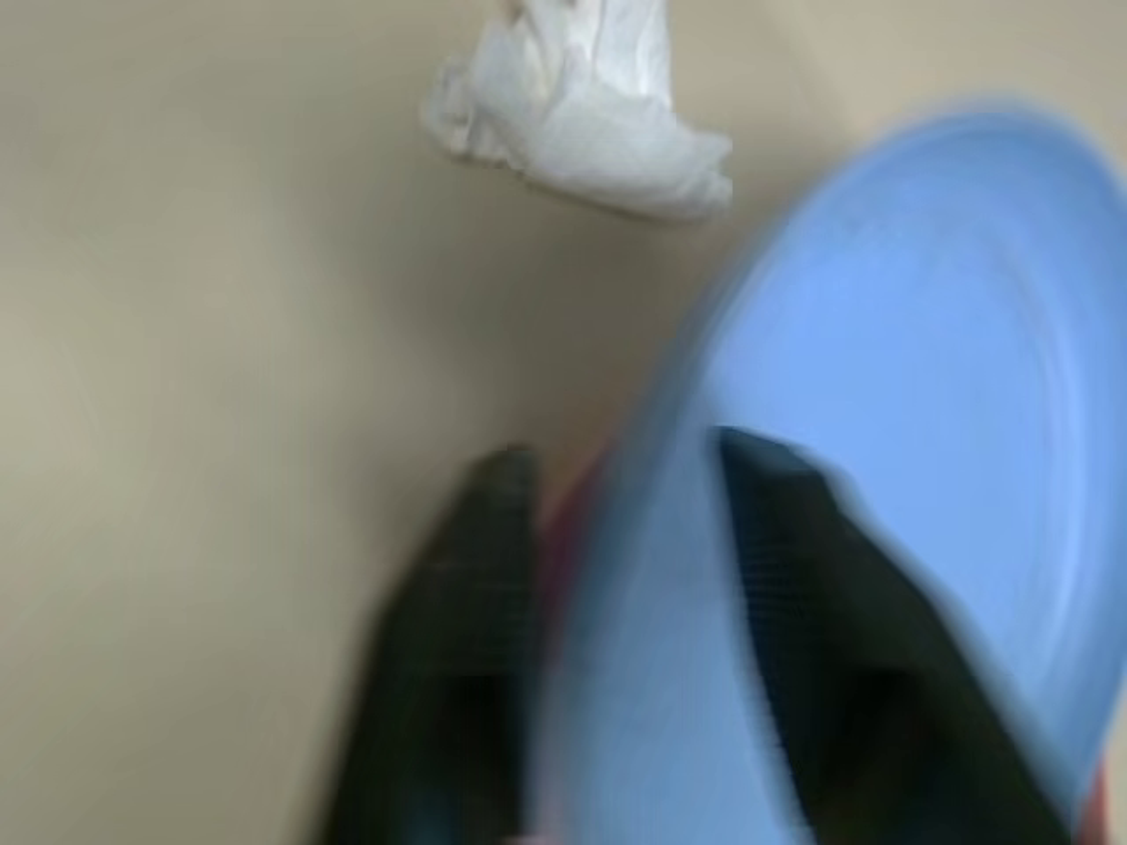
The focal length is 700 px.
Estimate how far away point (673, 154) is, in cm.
16.0
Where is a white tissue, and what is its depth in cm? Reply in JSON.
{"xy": [560, 97], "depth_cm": 15.0}
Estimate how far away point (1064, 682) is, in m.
0.186
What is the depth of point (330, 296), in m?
0.138
